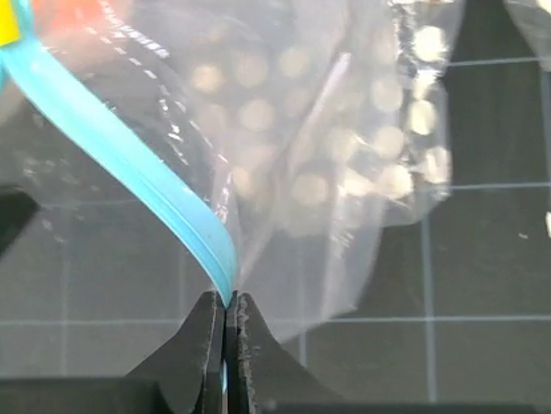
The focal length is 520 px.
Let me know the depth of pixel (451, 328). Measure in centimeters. Roughly 43.1cm.
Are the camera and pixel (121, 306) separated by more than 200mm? yes
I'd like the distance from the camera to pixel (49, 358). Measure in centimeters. Approximately 44.5cm.
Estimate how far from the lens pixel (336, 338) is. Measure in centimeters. It's about 43.5cm away.
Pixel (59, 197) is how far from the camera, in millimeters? The camera is 470mm from pixel (59, 197).
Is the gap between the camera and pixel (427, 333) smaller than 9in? no
